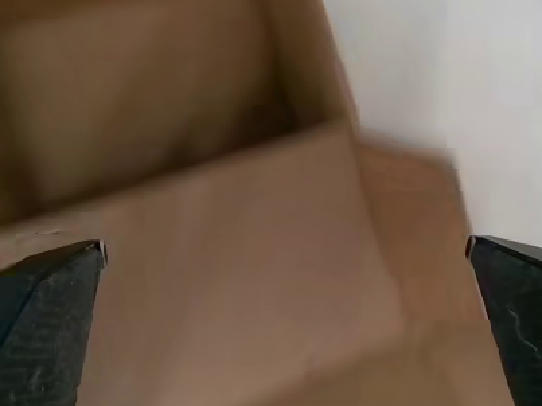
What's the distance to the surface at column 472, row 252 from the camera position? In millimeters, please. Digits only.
99
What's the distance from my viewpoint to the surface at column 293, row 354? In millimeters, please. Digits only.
220
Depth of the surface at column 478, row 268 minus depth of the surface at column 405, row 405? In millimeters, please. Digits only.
-115
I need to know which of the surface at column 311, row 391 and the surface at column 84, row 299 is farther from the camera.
surface at column 311, row 391
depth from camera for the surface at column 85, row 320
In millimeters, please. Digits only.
90
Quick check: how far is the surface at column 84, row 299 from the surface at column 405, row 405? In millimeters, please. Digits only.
164
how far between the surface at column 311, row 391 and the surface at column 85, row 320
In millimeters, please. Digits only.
145
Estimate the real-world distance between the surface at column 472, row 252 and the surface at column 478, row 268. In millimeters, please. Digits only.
3
